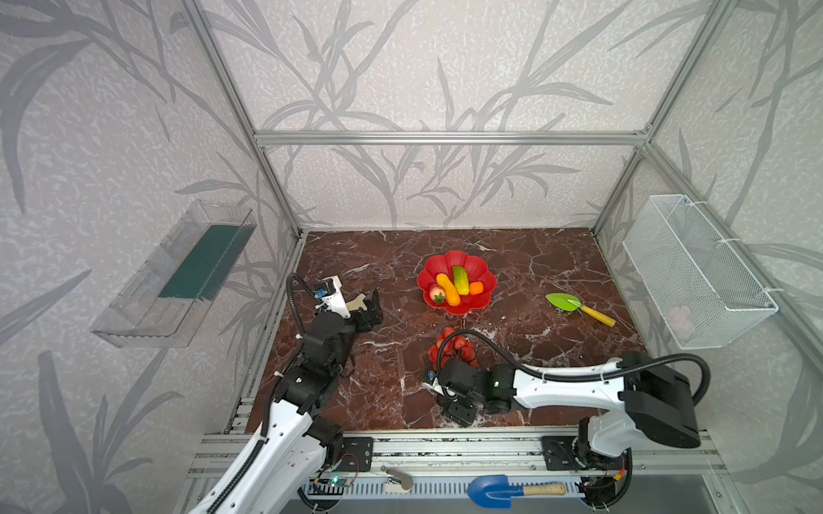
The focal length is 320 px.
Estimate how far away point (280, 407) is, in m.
0.509
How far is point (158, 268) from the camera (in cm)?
65.5
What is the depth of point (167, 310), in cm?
63.5
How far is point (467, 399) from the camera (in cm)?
68.1
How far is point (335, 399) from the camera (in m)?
0.841
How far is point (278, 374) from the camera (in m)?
0.559
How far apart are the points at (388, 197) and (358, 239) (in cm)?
20.2
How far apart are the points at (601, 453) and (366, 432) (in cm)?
53.1
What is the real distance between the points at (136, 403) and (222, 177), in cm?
55.5
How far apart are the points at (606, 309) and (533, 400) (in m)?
0.613
